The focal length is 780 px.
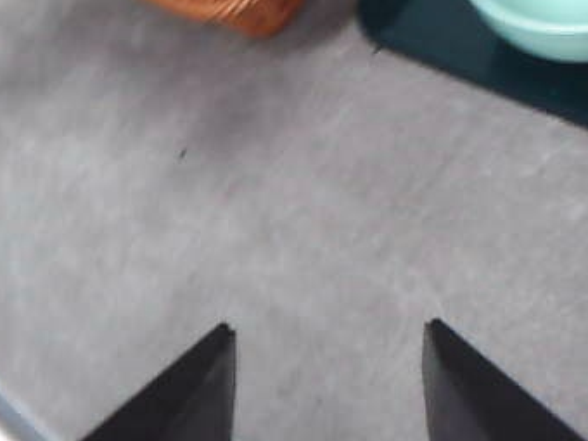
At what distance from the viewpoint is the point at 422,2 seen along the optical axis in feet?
1.381

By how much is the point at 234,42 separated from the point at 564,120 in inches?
8.02

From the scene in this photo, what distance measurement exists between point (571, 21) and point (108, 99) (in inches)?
10.88

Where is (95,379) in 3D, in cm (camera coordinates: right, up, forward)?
(-9.8, -7.8, 39.9)

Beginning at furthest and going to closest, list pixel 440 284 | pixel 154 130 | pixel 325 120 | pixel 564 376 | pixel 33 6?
pixel 33 6, pixel 154 130, pixel 325 120, pixel 440 284, pixel 564 376

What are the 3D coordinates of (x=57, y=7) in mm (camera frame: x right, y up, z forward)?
(-165, 149, 545)

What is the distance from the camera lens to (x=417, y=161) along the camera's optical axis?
38.2 cm

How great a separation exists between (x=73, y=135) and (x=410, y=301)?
245mm

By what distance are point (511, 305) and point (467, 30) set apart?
0.153m

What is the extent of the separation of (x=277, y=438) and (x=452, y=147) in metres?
0.158

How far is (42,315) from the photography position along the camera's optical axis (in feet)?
1.409

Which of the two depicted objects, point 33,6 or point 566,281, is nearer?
point 566,281

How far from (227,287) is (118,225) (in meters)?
0.084

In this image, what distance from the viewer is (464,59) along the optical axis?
392mm

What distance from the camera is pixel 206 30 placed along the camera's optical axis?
0.479 metres

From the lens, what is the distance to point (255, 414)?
1.172 ft

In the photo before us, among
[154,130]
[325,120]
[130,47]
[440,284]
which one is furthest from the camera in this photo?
[130,47]

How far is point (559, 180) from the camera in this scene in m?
0.349

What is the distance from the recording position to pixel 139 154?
1.491 ft

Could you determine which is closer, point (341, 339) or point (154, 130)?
point (341, 339)

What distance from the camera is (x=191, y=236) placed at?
1.361 feet

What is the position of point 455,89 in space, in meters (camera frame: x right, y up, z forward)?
(0.083, 0.067, 0.392)

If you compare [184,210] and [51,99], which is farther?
[51,99]
